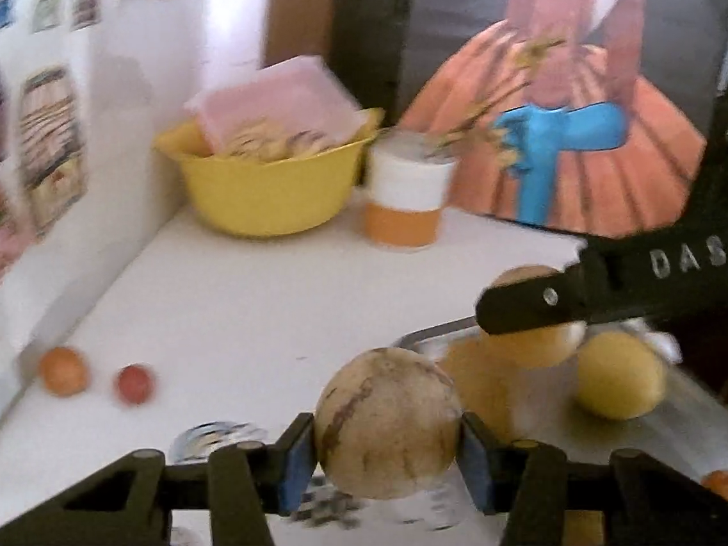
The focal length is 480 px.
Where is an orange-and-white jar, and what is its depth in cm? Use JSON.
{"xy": [406, 198], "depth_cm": 43.6}
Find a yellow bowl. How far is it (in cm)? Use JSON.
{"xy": [261, 184], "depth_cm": 38.1}
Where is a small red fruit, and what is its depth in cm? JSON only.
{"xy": [134, 384], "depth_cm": 24.7}
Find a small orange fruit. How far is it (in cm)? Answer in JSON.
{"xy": [62, 370], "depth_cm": 23.5}
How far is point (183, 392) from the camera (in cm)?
27.1
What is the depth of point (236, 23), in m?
0.467
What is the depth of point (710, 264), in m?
0.093
